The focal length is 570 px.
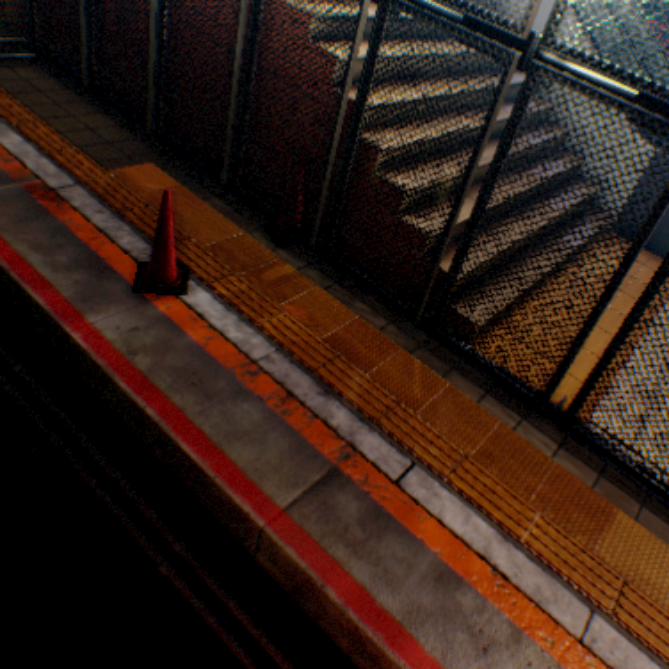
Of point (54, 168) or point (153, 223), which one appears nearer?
point (153, 223)

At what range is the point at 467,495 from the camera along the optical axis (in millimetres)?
3865

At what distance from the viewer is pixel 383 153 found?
4.88 meters

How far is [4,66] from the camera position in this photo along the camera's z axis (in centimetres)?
724

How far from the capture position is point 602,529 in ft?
12.7

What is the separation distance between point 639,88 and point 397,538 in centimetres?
307

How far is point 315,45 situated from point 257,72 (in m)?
0.60

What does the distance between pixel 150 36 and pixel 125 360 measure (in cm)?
360

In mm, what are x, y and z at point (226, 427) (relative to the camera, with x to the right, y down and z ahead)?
(-676, 593, 3944)

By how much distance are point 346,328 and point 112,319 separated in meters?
1.78

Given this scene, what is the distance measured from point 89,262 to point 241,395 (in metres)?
1.83

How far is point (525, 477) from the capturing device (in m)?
4.07

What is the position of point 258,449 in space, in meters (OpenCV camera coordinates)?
(-0.46, 0.72, 3.87)

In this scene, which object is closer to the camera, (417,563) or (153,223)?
(417,563)

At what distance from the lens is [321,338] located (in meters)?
4.72

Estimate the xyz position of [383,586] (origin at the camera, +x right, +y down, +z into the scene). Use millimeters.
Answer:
(300, 1396, 3350)

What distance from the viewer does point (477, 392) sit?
4627mm

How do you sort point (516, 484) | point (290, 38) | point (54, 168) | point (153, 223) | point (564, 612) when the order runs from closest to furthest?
point (564, 612) → point (516, 484) → point (290, 38) → point (153, 223) → point (54, 168)

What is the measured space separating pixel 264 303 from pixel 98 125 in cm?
343

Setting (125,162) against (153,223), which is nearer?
(153,223)

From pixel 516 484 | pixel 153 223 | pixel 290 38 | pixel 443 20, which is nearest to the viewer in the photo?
pixel 443 20

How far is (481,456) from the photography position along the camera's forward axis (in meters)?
4.13

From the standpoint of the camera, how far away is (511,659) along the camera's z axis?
317 centimetres
